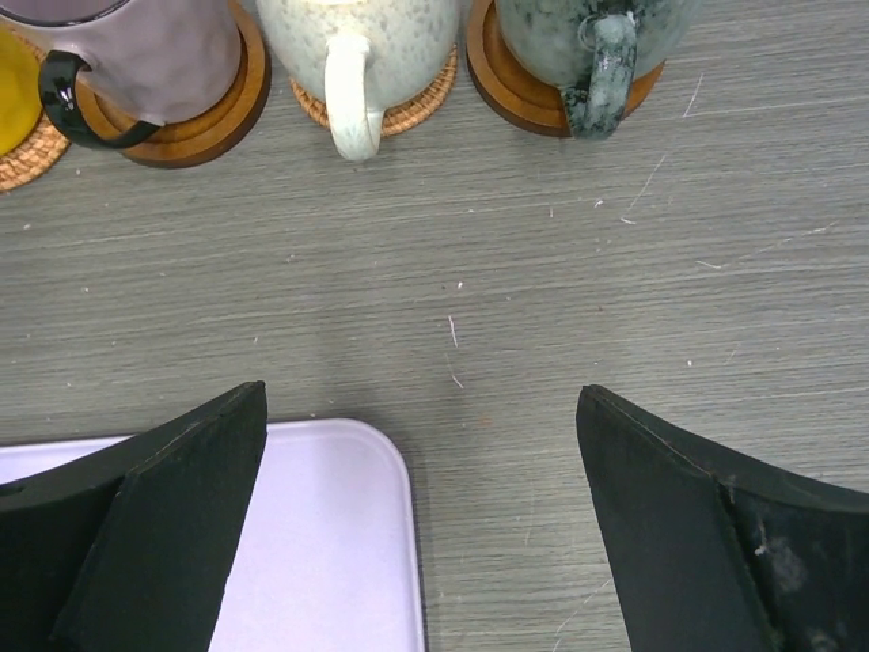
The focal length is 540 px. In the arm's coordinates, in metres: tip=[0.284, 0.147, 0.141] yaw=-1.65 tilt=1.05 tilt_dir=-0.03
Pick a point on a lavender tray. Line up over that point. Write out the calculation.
Lavender tray: at (273, 545)
Spot straight below the gripper: (442, 410)
Offset right in the image ≈ -0.086 m
Offset up in the image ≈ -0.068 m
Image right, in the arm's axes = (cos(yaw), sin(yaw)) = (cos(-1.65), sin(-1.65)) = (-0.079, -0.997)
Image up, in the arm's axes = (-sin(yaw), cos(yaw)) = (0.997, -0.079)
Move = offset right * image right + offset up * image up = -0.086 * (-0.079, -0.997) + (-0.068) * (0.997, -0.079) = (-0.061, 0.091) m
New position = tip + move = (0.284, 0.147) + (-0.061, 0.091) = (0.223, 0.238) m
Length of the move = sqrt((-0.061)^2 + 0.091^2) = 0.110 m
Lined up before moving (within 0.02 m)? 0.110 >= 0.02, so no
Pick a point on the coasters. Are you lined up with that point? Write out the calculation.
Coasters: at (205, 129)
Spot straight below the gripper: (442, 410)
Offset right in the image ≈ -0.129 m
Offset up in the image ≈ 0.152 m
Image right, in the arm's axes = (cos(yaw), sin(yaw)) = (cos(-1.65), sin(-1.65)) = (-0.079, -0.997)
Image up, in the arm's axes = (-sin(yaw), cos(yaw)) = (0.997, -0.079)
Move = offset right * image right + offset up * image up = -0.129 * (-0.079, -0.997) + 0.152 * (0.997, -0.079) = (0.162, 0.117) m
New position = tip + move = (0.284, 0.147) + (0.162, 0.117) = (0.446, 0.264) m
Length of the move = sqrt(0.162^2 + 0.117^2) = 0.200 m
Lined up (within 0.02 m)? 0.200 >= 0.02, so no
